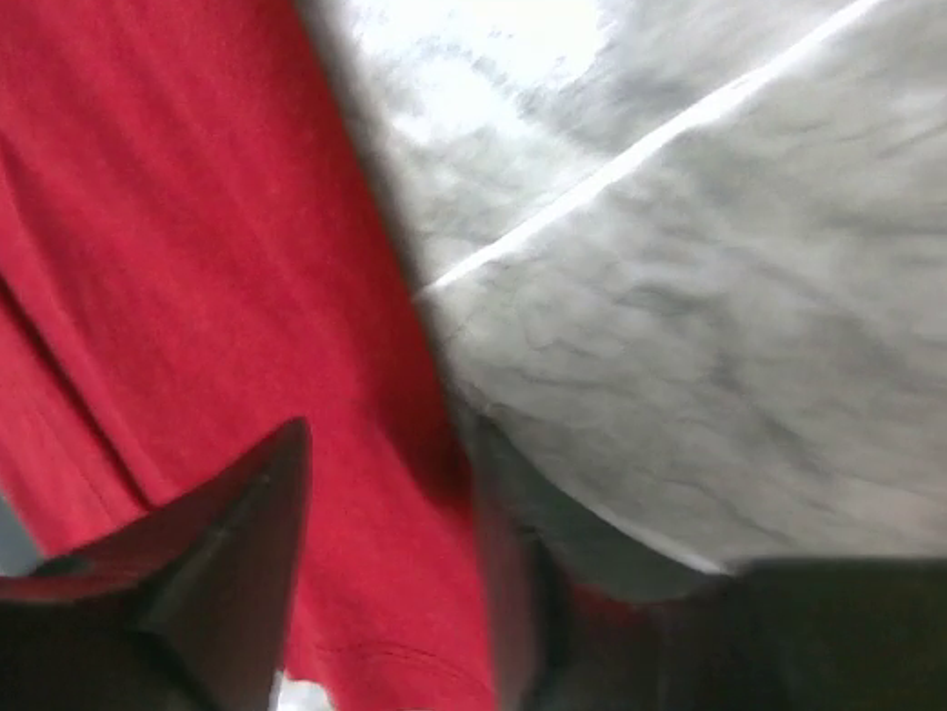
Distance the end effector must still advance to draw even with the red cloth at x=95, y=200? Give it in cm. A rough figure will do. 5
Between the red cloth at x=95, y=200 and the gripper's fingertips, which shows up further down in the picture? The gripper's fingertips
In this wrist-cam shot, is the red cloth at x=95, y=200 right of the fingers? No
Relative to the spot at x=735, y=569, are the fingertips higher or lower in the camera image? Higher
